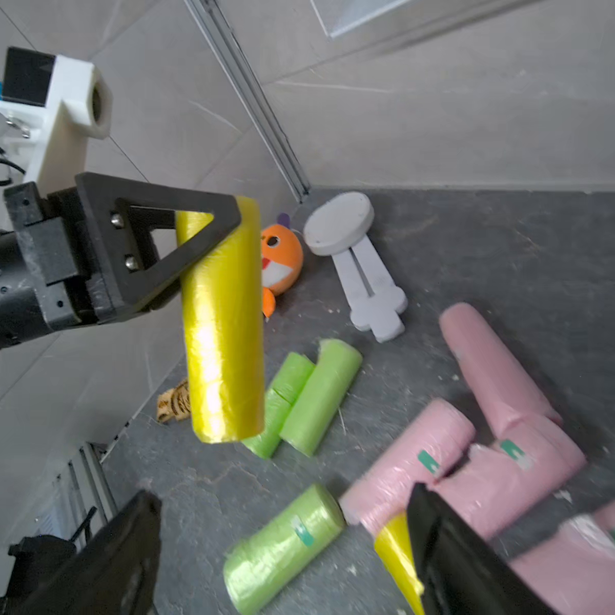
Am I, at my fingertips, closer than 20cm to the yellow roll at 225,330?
Yes.
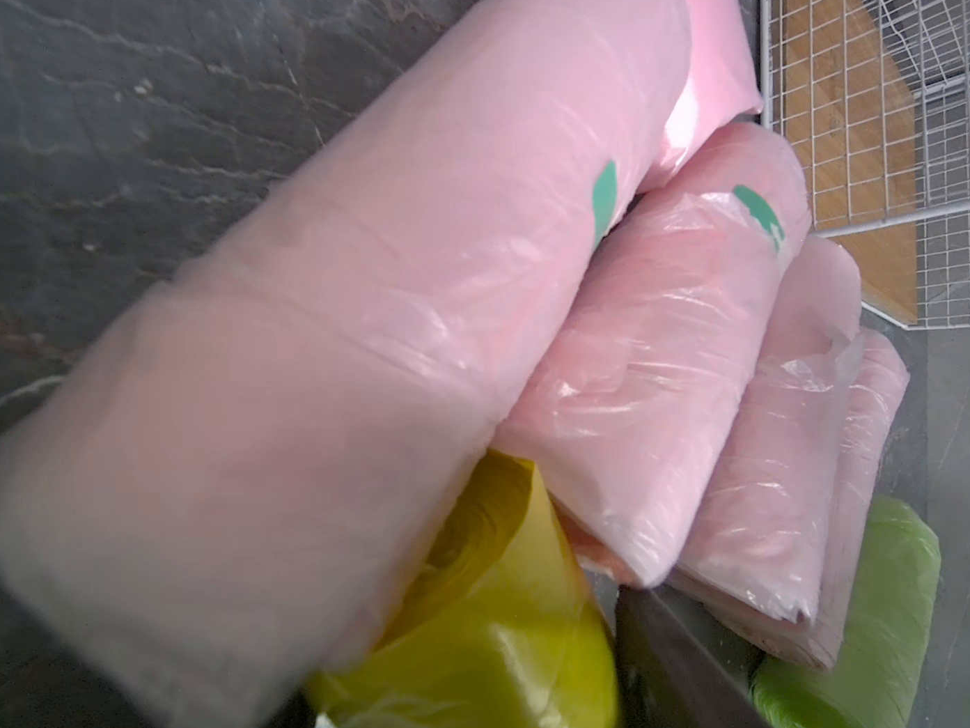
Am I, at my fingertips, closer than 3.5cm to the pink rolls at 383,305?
No.
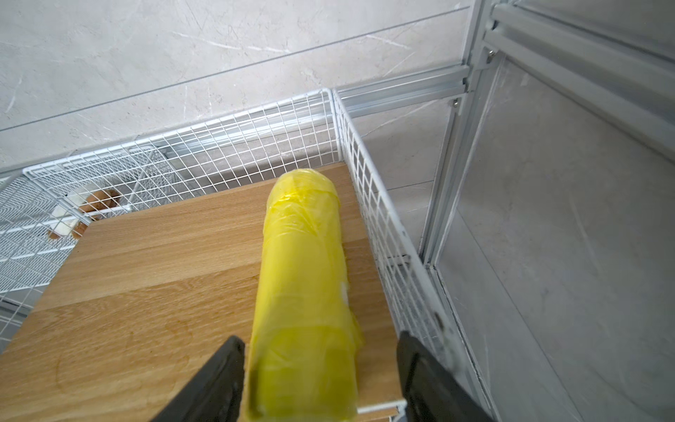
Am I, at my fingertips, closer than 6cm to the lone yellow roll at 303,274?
Yes.
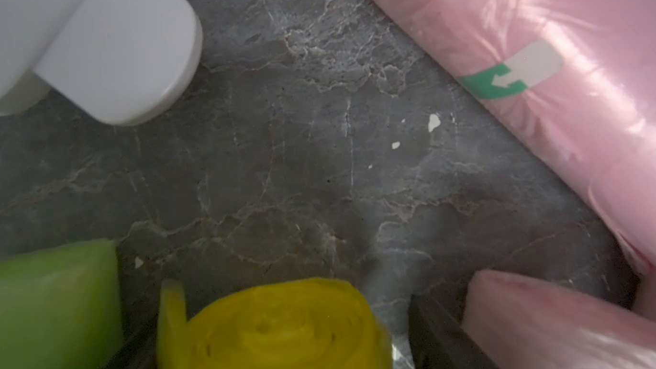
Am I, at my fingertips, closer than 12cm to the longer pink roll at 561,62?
Yes.
